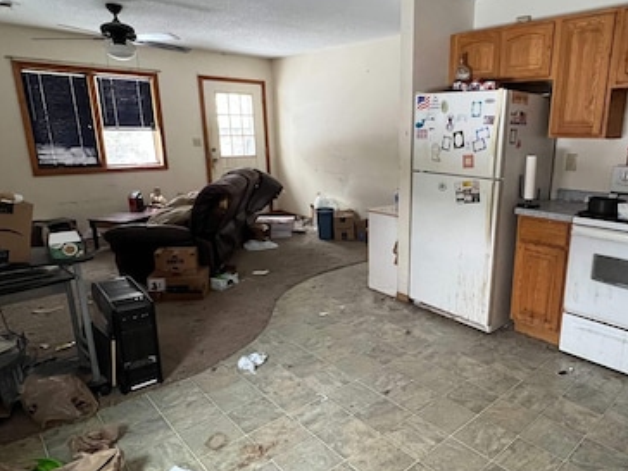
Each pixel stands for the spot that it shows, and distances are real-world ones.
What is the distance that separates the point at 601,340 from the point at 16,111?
6.12m

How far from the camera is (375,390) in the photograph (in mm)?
2449

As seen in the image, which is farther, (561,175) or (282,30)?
(282,30)

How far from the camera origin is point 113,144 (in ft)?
20.3

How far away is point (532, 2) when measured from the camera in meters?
2.97

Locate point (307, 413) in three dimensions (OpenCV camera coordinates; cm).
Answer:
(0, 93, 231)

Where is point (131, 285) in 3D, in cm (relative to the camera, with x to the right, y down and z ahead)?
(-106, 31, 293)

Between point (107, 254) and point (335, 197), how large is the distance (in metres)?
2.88

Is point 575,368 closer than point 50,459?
No

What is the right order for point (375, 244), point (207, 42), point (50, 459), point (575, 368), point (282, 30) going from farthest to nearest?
1. point (207, 42)
2. point (282, 30)
3. point (375, 244)
4. point (575, 368)
5. point (50, 459)

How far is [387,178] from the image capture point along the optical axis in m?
5.54

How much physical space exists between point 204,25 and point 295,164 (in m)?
2.59

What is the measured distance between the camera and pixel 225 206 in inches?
167

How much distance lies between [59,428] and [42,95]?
4.52 metres

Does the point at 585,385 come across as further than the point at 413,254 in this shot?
No

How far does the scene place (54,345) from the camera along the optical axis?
10.6 ft

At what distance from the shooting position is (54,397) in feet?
8.01

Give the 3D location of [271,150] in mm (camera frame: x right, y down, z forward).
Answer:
(-587, -1372, 7415)

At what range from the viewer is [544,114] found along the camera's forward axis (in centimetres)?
288

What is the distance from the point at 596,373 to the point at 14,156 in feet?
19.9

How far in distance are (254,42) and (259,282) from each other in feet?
10.5

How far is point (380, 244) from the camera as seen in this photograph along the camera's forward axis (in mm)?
3827

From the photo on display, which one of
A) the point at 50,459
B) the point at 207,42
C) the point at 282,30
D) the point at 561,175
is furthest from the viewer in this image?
the point at 207,42
